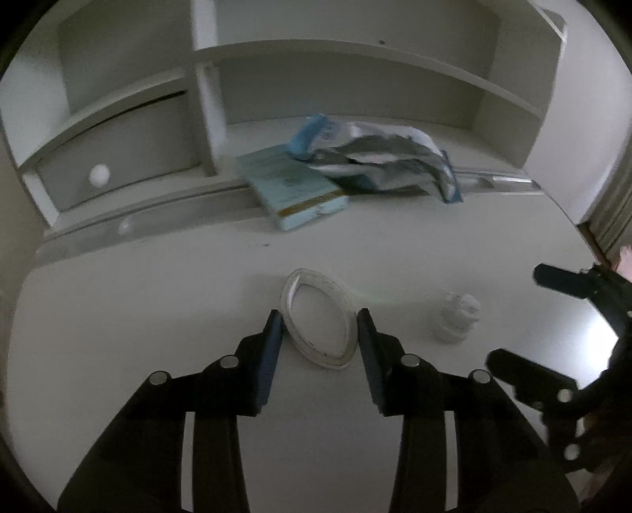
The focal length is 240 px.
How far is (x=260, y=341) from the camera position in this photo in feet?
0.306

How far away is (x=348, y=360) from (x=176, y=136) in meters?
0.234

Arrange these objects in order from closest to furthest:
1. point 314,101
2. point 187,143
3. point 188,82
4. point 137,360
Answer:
point 137,360
point 188,82
point 187,143
point 314,101

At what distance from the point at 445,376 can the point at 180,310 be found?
0.470 ft

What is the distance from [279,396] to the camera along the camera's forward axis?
107 millimetres

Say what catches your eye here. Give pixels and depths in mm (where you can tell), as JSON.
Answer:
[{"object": "white desk", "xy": [158, 300], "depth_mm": 133}, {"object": "knobbed drawer", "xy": [98, 176]}, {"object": "small crumpled white wad", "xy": [458, 316], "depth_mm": 116}, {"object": "light blue box", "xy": [292, 186], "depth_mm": 180}]

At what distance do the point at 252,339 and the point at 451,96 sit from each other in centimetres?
47.9

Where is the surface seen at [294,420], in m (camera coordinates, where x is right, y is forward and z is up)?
(-0.011, 0.100, -0.080)

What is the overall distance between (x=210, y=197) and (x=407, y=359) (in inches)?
7.57

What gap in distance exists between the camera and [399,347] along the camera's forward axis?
0.088m

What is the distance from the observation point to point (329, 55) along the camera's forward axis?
0.244 meters

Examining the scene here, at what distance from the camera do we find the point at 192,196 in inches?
7.63

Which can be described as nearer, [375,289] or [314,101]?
[375,289]

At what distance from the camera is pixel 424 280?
15.4cm

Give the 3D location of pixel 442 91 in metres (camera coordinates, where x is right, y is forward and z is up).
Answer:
(0.220, 0.310, 0.291)

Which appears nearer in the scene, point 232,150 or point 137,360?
point 137,360

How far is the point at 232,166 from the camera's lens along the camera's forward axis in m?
0.220

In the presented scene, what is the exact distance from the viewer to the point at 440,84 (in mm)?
298
